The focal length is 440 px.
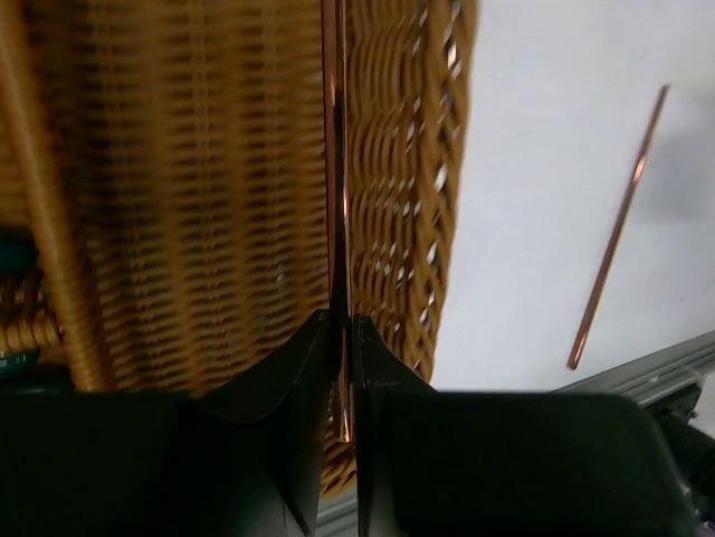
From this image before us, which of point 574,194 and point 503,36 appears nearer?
point 503,36

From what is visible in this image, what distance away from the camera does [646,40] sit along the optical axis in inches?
10.90

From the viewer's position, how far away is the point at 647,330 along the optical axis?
432 millimetres

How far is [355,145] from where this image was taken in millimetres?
185

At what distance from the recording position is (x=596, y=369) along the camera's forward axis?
1.340ft

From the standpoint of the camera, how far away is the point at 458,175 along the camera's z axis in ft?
0.531

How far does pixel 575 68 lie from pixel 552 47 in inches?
0.99

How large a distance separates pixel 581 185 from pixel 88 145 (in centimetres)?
28.7

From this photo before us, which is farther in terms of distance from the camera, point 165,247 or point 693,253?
point 693,253

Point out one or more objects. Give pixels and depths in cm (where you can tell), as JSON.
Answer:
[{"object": "tray", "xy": [201, 201], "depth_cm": 17.3}, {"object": "chopstick", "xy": [333, 134]}]

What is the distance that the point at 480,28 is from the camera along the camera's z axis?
21.5cm

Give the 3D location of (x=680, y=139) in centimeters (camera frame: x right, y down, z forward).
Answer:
(25.1, -10.3, 33.7)

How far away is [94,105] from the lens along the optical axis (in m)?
0.145

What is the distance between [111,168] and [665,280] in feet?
1.514

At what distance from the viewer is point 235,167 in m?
0.174

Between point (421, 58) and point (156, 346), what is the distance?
0.153 meters

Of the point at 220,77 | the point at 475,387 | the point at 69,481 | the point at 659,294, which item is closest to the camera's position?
the point at 69,481

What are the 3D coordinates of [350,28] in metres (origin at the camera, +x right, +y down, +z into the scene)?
(-0.003, -0.096, 0.173)
